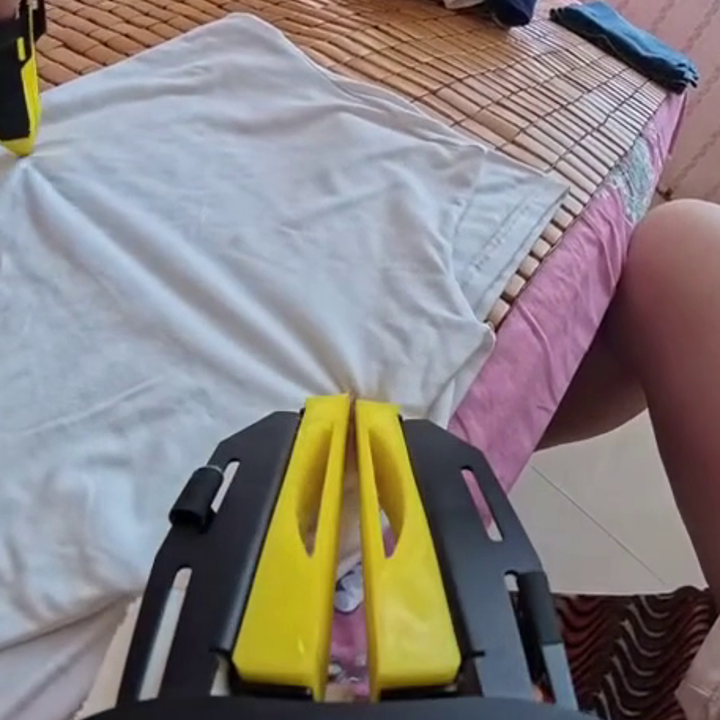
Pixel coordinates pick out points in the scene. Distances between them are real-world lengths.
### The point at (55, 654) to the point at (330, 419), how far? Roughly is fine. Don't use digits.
Twelve centimetres.

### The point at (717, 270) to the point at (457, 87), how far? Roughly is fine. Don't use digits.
Twenty-five centimetres.

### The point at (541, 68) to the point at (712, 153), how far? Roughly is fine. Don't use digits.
One hundred twenty-four centimetres.

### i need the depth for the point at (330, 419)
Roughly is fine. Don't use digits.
Eleven centimetres.

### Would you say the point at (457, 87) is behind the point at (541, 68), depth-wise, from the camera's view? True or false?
False.

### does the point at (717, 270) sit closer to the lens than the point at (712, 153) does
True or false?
True.

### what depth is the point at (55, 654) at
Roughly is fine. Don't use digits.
Ten centimetres.

